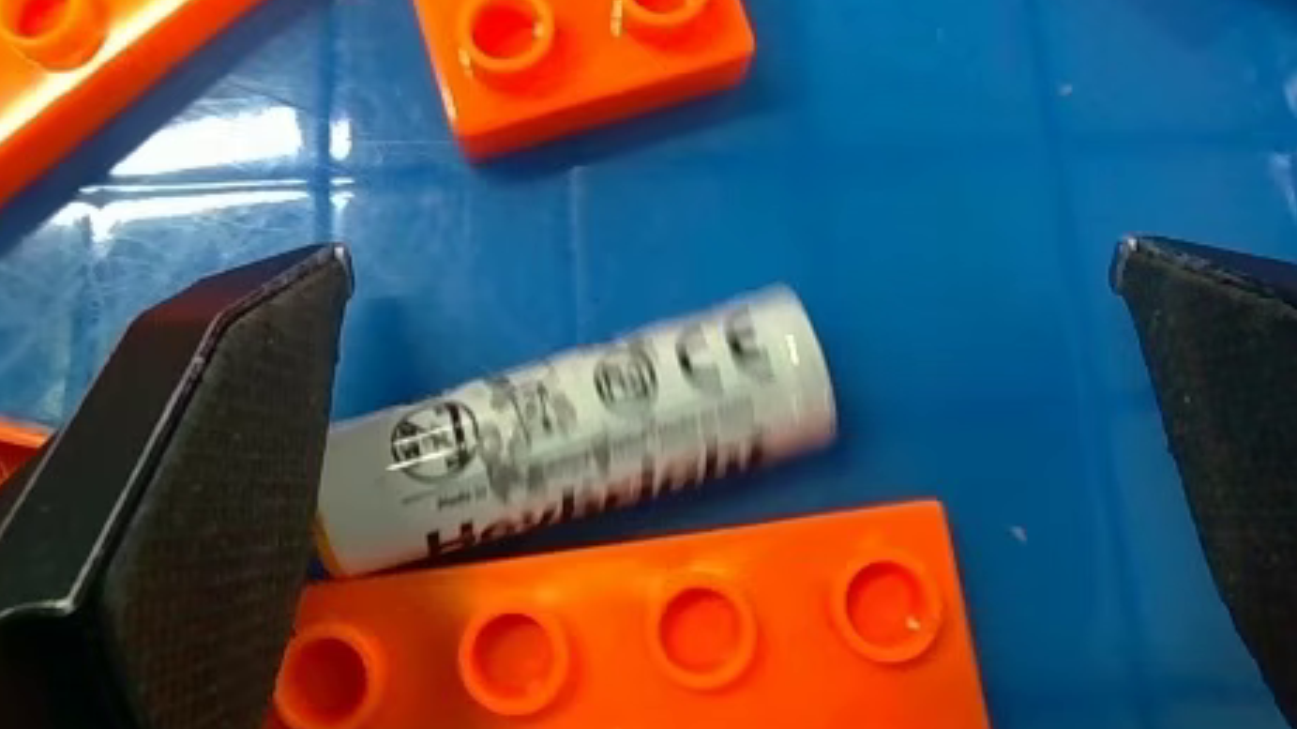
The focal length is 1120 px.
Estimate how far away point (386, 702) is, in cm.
9.0
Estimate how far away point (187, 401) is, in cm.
6.9
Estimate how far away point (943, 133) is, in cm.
11.7
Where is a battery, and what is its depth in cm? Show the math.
Position in the image: (583, 426)
Endpoints: (544, 360), (591, 511)
Span in the image = sqrt((591 - 544)**2 + (511 - 360)**2) = 158 px
True span ~ 1.4 cm
Distance from the camera = focal length * true span / span in the image = 1120 * 1.4 / 158 = 9.9 cm
